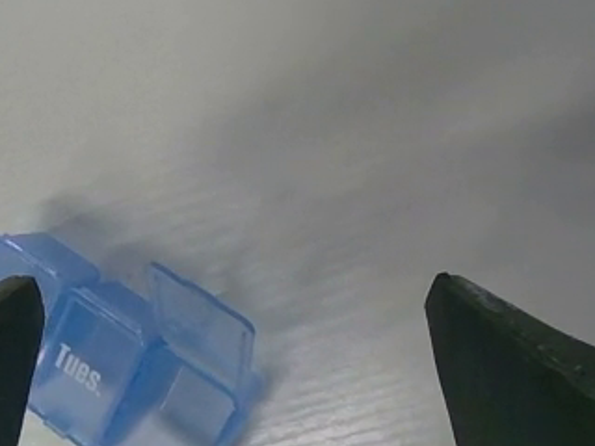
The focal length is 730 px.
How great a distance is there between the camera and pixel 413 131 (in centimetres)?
18.2

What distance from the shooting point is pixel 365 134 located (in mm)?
186

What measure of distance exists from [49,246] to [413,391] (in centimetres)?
11.0

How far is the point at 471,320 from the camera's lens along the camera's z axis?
12.8 cm

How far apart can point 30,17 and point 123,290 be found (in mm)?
88

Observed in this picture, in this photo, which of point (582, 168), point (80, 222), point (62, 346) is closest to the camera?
point (582, 168)

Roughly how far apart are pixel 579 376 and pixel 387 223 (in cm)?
9.5

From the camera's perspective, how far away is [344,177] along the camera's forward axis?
18.8 centimetres

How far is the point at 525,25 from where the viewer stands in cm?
17.3

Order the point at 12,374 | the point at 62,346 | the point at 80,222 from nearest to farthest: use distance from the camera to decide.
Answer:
the point at 12,374 → the point at 62,346 → the point at 80,222

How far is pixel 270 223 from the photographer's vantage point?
19.5 centimetres

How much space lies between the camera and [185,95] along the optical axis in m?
0.200

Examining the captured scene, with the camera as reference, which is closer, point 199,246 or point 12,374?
point 12,374

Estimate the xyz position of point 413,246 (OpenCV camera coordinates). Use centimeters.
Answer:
(2.9, 0.6, 18.4)

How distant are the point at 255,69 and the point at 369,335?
76 mm

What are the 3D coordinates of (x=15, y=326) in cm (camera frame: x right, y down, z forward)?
(-5.2, 1.9, 13.0)

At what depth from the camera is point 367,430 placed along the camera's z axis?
0.628 ft

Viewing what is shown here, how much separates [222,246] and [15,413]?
0.082 metres

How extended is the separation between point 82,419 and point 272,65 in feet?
0.352

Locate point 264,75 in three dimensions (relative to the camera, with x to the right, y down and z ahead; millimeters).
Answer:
(-9, -39, 193)

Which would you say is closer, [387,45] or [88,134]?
[387,45]

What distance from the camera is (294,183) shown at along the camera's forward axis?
0.631ft
